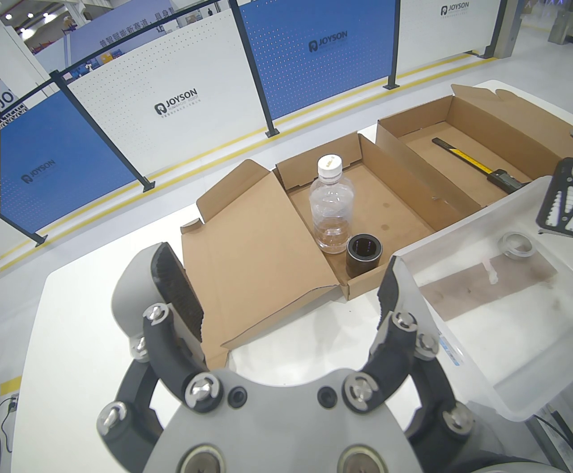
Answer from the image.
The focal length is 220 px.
Looking at the picture, what's the actual width of the bottle in mm? Roughly is fine. Say it as you would aloud.

sixty-five millimetres

I'm trying to tell which is farther from the camera, the caliper or the bottle.

the caliper

